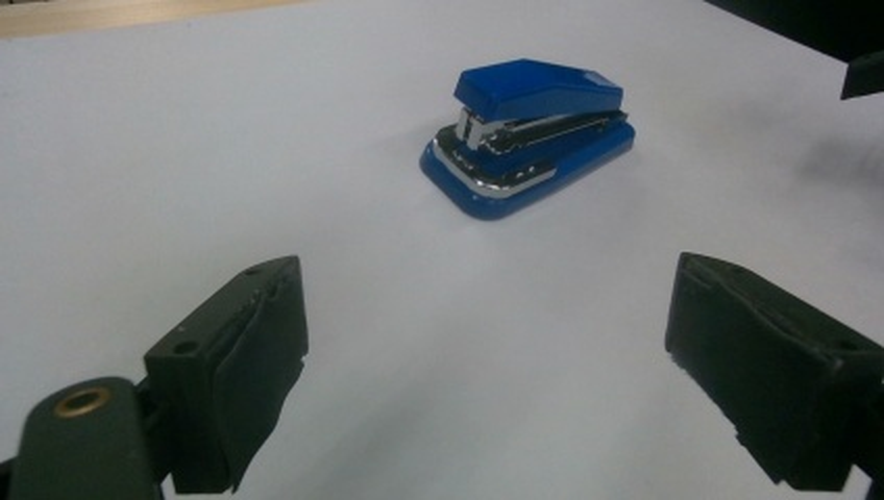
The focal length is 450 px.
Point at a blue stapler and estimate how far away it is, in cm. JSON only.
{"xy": [541, 128], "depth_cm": 23.2}
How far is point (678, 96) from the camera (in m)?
0.338
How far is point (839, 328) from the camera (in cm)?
6.5
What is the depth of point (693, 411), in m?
0.169
